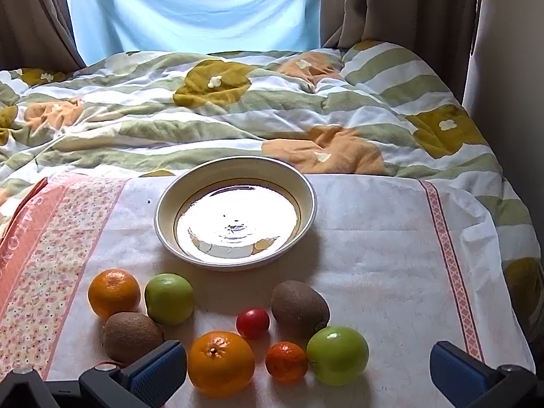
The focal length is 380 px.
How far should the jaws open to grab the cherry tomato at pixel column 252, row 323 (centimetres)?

3.3 cm

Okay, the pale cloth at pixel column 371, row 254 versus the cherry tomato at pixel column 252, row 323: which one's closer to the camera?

the cherry tomato

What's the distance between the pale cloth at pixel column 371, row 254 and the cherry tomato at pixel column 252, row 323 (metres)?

0.171 m

